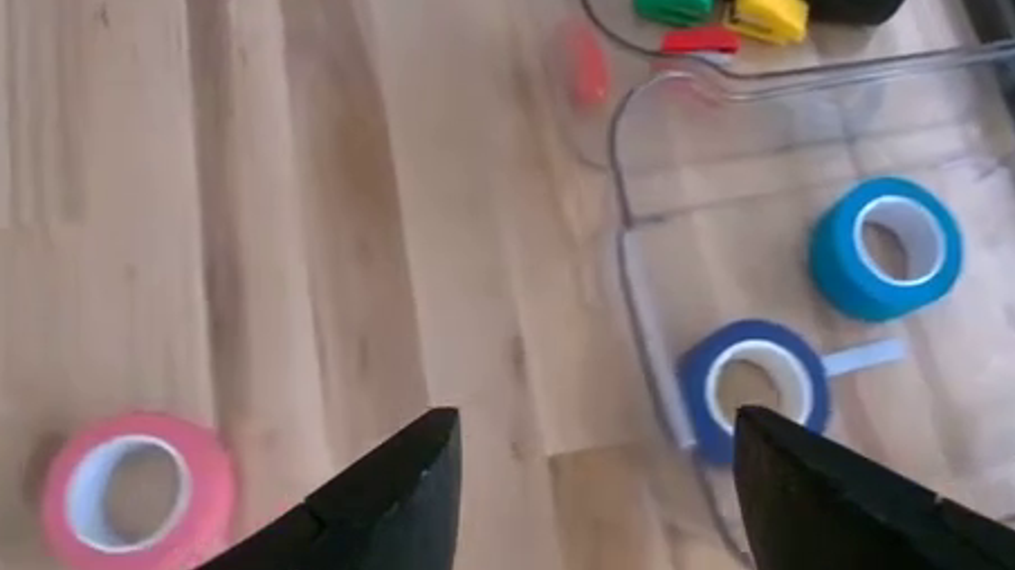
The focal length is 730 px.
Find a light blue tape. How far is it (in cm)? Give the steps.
Pixel: (892, 205)
Edge pixels: (825, 297), (943, 209)
Span in the image = √((943 - 825)² + (297 - 209)²) = 147 px
Physical span ≈ 6.6 cm
Depth = focal length · physical span / span in the image = 730 · 6.6 / 147 = 32.8 cm
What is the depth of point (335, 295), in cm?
32.1
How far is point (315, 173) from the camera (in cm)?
33.6
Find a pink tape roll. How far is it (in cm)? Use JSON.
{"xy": [183, 544], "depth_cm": 26.7}
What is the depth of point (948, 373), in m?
0.339
